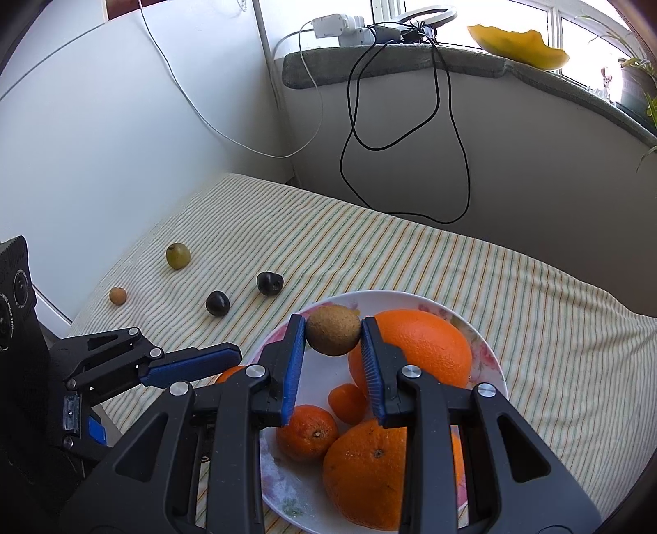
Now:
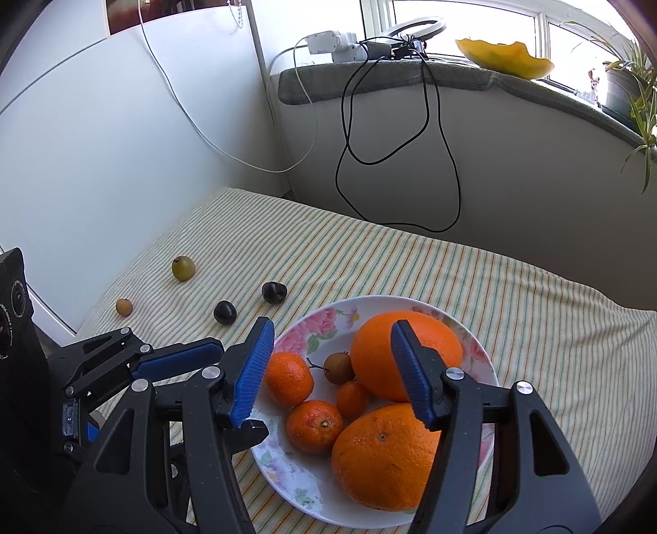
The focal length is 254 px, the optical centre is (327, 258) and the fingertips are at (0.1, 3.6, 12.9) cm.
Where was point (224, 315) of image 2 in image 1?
[216, 307]
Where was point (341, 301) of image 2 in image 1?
[341, 295]
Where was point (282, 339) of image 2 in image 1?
[275, 334]
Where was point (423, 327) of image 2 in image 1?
[429, 329]
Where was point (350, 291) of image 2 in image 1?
[351, 283]
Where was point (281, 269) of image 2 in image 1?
[278, 258]
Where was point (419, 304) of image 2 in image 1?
[425, 301]
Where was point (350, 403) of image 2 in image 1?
[346, 409]
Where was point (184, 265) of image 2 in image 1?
[179, 253]
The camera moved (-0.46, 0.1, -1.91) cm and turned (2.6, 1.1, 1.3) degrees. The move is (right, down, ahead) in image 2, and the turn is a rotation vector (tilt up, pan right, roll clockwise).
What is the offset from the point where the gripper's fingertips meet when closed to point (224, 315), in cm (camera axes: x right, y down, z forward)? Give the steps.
Match in image 1: (216, 307)
Lens distortion: small
With the camera's turn undone = (216, 307) rotated by (-2.6, -1.1, -1.3) degrees = (210, 322)
Shift in x = 210 - 224 = -14 px
Pixels from centre = 210 - 327 = -117 px
Depth = (focal length × move right - pixels from centre × move ahead) / shift = (254 × (-0.46) - (-117) × (-1.91)) / (-14) = (-116.84 - 223.47) / (-14) = -340.31 / (-14) = 24.3 cm
Right of the camera ≈ -10.7 cm
Down from the camera ≈ 6.0 cm
Offset = (right, down, depth) - fingertips = (-10.7, 6.0, 24.3) - (0.1, 3.6, 12.9) = (-10.8, 2.4, 11.4) cm
Is that point where the fingertips would close? no
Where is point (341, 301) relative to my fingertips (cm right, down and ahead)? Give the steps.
Match in image 1: (341, 295)
Lens distortion: small
With the camera's turn undone = (341, 295) rotated by (-2.6, -1.1, -1.3) degrees = (337, 307)
Shift in y = 307 - 301 = 6 px, too small to triangulate
Depth ≈ 20.7 cm
Right of the camera = (x - centre x) × depth / focal length = (341 - 327) × 20.7 / 254 = 1.1 cm
Down from the camera = (y - centre y) × depth / focal length = (301 - 258) × 20.7 / 254 = 3.5 cm
Offset = (right, down, depth) - fingertips = (1.1, 3.5, 20.7) - (0.1, 3.6, 12.9) = (1.0, -0.1, 7.8) cm
Is that point where the fingertips would close? no
